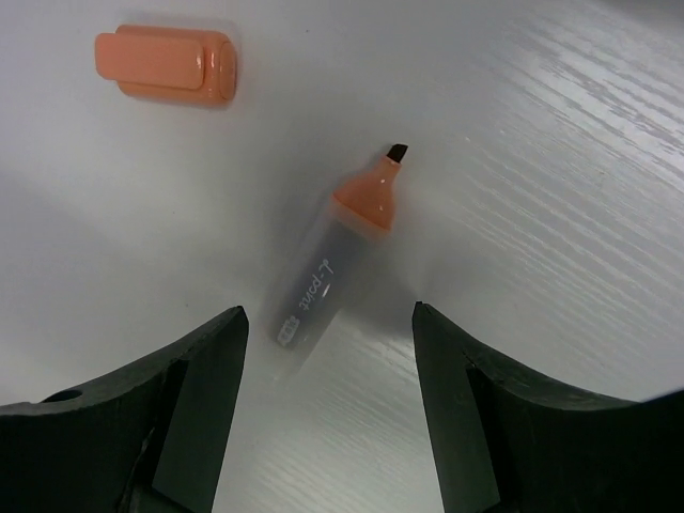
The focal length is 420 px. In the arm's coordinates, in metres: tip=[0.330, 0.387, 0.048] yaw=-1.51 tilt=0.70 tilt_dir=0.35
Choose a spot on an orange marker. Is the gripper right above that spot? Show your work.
Orange marker: at (333, 251)
Where the gripper would land: (333, 309)
Gap right in the image ≈ 0.002 m
Gap up in the image ≈ 0.023 m
Image right, in the arm's axes = (cos(yaw), sin(yaw)) = (cos(-1.51), sin(-1.51)) = (0.061, -0.998)
Image up, in the arm's axes = (-sin(yaw), cos(yaw)) = (0.998, 0.061)
Move = gap right × image right + gap up × image up = 0.002 × (0.061, -0.998) + 0.023 × (0.998, 0.061) = (0.023, -0.001) m
New position = tip + move = (0.330, 0.387) + (0.023, -0.001) = (0.353, 0.386) m
Distance to move = √(0.023² + (-0.001)²) = 0.023 m
Lined up (within 0.02 m)? 0.023 ≥ 0.02, so no
